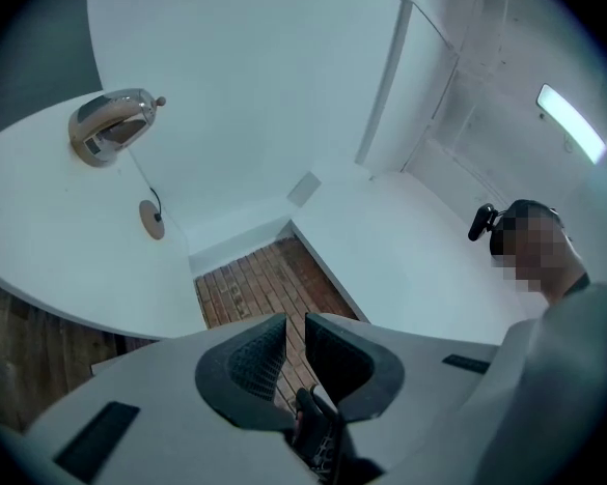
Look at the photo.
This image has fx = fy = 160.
In this picture, how far from the camera is pixel 396,291? -> 80.7 cm.
How far would I have to move to get from pixel 168,139 to pixel 348,199 in a straight line? -> 115.3 cm.
What's the depth to pixel 168,139? -> 39.9 cm.
At what distance from the camera does pixel 387,227 appear? -> 106.9 cm.
I'd like to know how much farther pixel 348,199 is than pixel 260,276 from where the camera is. -> 25.9 cm.
Tell me how far it is between pixel 396,291 and pixel 295,164. -> 95.1 cm.
